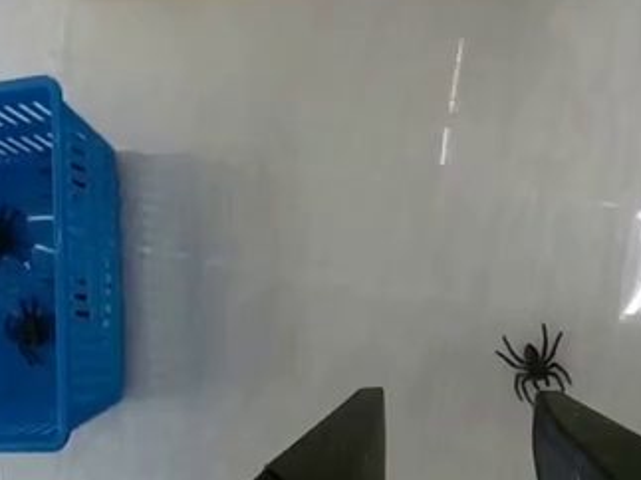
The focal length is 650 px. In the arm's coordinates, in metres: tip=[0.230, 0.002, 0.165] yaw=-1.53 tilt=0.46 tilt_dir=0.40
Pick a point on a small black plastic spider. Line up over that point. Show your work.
Small black plastic spider: pixel (536, 365)
Going straight down, the gripper lands at: (497, 382)
Gap right in the image ≈ 0.017 m
Gap up in the image ≈ 0.007 m
Image right, in the arm's axes = (cos(yaw), sin(yaw)) = (cos(-1.53), sin(-1.53)) = (0.041, -0.999)
Image up, in the arm's axes = (-sin(yaw), cos(yaw)) = (0.999, 0.041)
Move = gap right * image right + gap up * image up = 0.017 * (0.041, -0.999) + 0.007 * (0.999, 0.041) = (0.008, -0.017) m
New position = tip + move = (0.230, 0.002) + (0.008, -0.017) = (0.238, -0.015) m
Distance to move = sqrt(0.008^2 + (-0.017)^2) = 0.019 m
Lined up before the move (within 0.02 m)? 0.019 < 0.02, so yes
